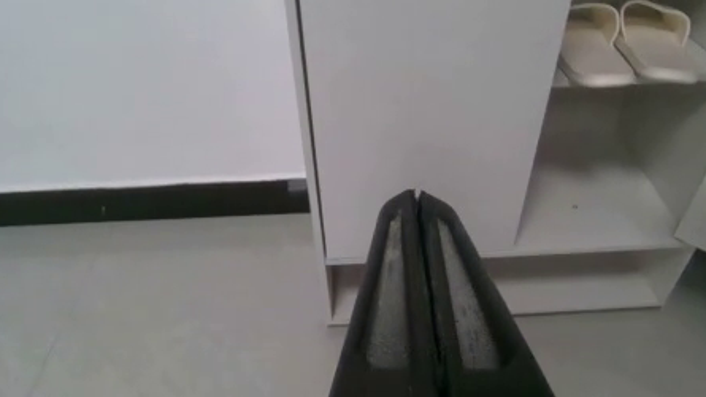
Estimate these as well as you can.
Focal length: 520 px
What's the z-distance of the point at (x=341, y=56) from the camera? 44.3 cm.
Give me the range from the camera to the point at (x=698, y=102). 56.7 cm.
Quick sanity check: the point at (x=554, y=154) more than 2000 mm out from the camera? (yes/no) No.
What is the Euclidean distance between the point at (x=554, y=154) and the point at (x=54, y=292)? 74.1 cm.
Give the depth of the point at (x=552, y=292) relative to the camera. 71.4 cm.
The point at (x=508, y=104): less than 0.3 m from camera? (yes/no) No.
